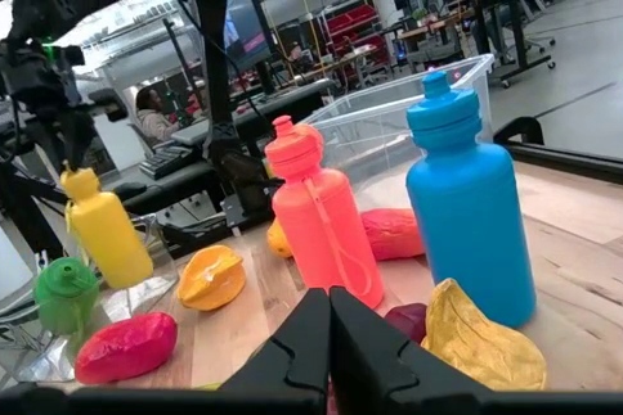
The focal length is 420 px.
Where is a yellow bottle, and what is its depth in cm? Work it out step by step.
Position in the image: (104, 231)
Edge pixels: (73, 172), (134, 284)
Size in pixels = sqrt((134 - 73)^2 + (284 - 172)^2) = 128 px
True size: about 17.7 cm
Depth = focal length * true size / size in pixels = 420 * 17.7 / 128 = 58.1 cm
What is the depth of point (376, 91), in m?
0.697
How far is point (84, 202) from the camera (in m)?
0.576
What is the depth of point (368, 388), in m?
0.068
